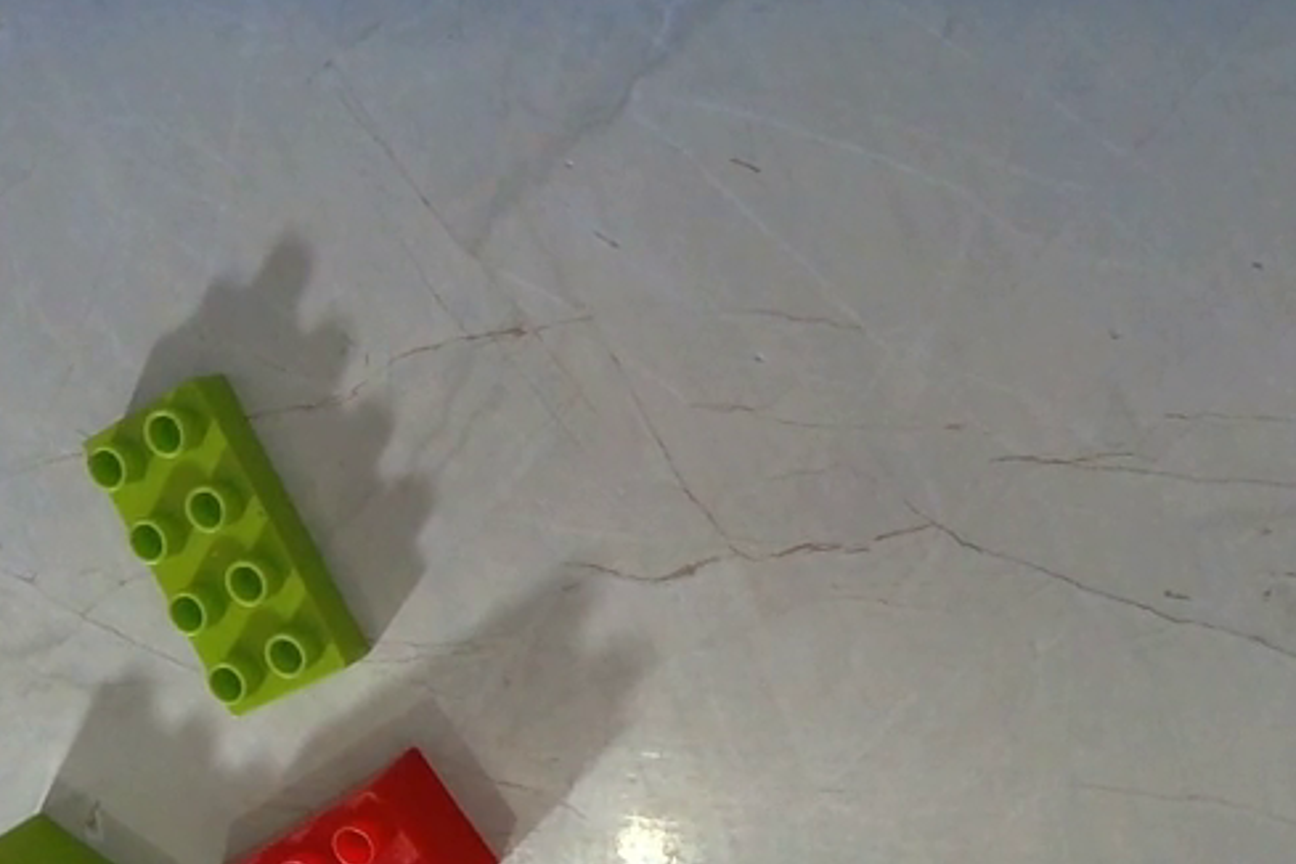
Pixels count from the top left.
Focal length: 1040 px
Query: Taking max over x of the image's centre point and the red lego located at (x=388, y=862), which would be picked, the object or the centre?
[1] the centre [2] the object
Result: 1
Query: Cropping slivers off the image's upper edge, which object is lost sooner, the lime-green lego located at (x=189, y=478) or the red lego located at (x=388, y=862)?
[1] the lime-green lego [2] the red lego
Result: 1
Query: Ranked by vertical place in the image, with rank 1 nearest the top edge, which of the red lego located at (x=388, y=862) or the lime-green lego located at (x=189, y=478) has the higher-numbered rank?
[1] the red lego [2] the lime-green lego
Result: 1
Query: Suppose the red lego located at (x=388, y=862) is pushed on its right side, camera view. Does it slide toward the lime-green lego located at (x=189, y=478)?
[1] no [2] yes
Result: 2
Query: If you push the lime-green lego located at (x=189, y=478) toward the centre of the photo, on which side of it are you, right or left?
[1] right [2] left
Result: 2
